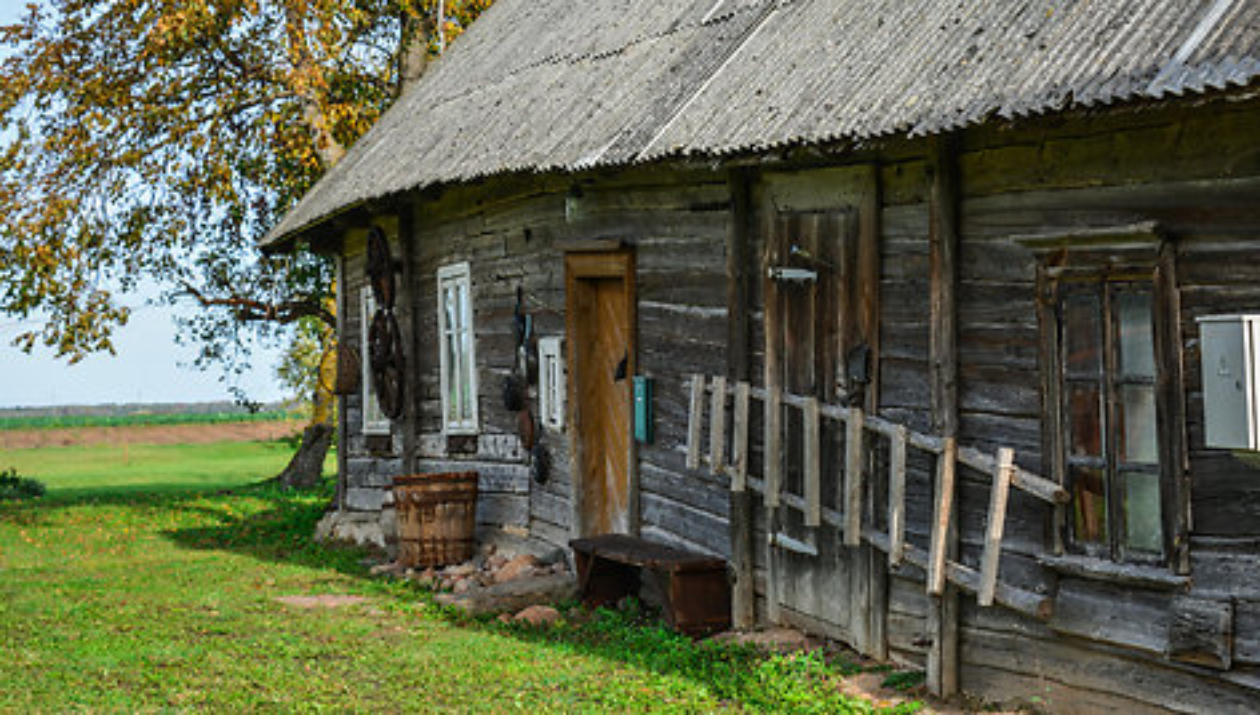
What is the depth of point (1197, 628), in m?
6.21
